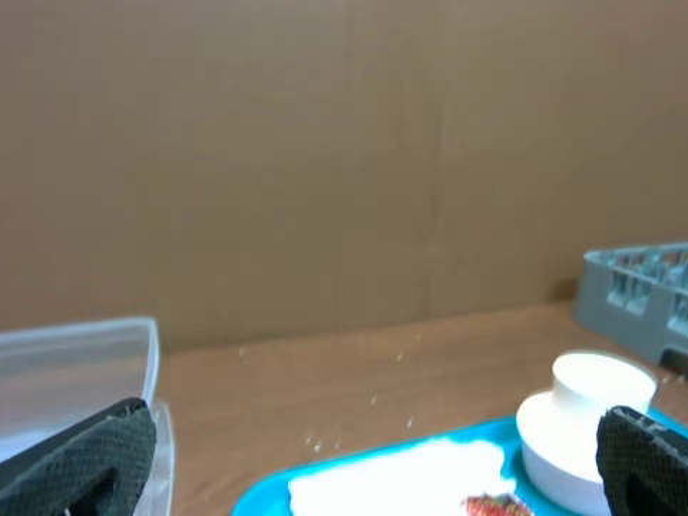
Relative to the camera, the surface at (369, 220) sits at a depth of 647 mm.
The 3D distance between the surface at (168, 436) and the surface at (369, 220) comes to 357 mm.
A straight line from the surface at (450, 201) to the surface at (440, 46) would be 209 mm long.
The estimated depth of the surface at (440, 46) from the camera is 603 mm.
